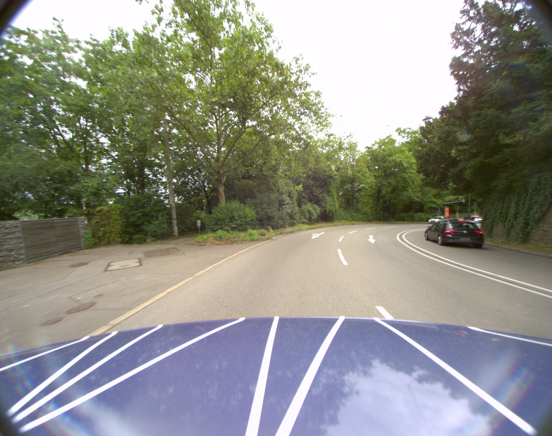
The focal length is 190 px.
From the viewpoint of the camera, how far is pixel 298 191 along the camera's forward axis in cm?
2199

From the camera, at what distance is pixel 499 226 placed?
11912 millimetres

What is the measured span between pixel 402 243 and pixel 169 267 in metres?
13.2

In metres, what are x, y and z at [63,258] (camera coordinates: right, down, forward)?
(-9.49, 1.69, 8.62)

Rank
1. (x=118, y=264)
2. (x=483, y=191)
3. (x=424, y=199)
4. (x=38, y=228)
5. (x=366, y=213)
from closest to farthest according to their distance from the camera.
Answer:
(x=118, y=264)
(x=38, y=228)
(x=483, y=191)
(x=366, y=213)
(x=424, y=199)

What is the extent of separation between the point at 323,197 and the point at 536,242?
17201 mm

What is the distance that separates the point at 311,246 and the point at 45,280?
32.8 feet

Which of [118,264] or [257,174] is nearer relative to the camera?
[118,264]

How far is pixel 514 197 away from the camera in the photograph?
10706 mm

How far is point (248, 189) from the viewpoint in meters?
19.9

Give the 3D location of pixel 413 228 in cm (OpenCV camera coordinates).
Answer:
(1730, 110, 2462)

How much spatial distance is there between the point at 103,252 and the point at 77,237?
5.51 feet

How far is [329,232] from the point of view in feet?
61.3

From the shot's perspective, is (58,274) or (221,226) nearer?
(58,274)

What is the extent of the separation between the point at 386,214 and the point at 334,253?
33128mm

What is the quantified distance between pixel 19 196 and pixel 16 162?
6.80 ft

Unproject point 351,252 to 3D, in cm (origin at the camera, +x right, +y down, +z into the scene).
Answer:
(342, 150, 897)

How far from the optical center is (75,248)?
9.41 metres

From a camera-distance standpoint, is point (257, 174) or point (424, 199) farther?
point (424, 199)

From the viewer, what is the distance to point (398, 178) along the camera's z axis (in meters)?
31.4

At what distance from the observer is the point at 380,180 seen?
32228 millimetres

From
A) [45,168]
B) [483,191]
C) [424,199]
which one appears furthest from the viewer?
[424,199]

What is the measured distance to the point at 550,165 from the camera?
9.36m
